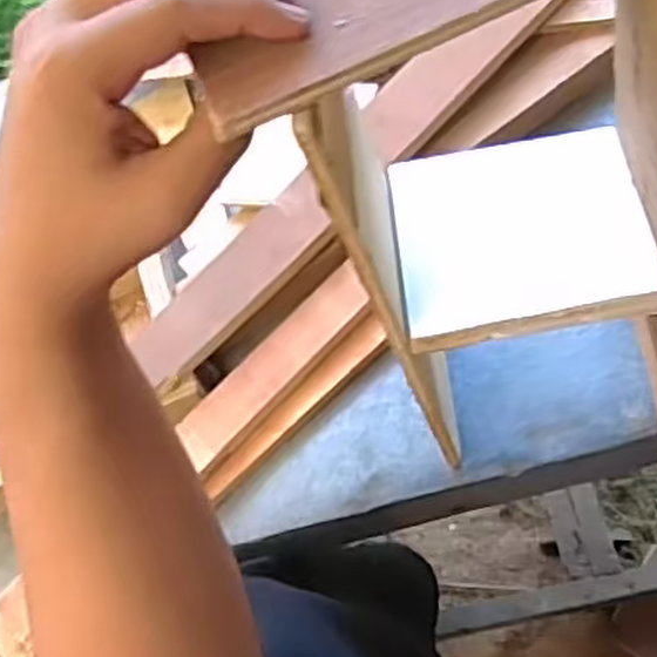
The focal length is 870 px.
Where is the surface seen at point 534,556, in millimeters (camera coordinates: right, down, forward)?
(253, 279, 1053)

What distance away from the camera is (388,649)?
0.858 metres

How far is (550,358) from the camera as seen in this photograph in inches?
23.43

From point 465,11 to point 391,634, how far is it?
69.3 cm

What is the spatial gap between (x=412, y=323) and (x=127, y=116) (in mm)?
178

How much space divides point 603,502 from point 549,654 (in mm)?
191

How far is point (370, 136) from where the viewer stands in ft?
2.163

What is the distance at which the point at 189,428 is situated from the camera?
610 mm

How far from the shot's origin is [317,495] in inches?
23.34

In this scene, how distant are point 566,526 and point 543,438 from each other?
1.574ft

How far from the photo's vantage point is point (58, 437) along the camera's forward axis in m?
0.349

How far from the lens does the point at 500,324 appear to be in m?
0.429

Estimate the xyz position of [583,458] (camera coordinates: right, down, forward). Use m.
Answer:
(0.165, 0.083, 0.550)

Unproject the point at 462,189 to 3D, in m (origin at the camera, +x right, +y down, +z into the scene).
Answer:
(0.077, -0.079, 0.489)

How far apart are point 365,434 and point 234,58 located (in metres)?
0.331

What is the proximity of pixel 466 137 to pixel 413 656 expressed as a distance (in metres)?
0.518

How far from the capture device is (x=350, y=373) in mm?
624

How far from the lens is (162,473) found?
1.219 ft
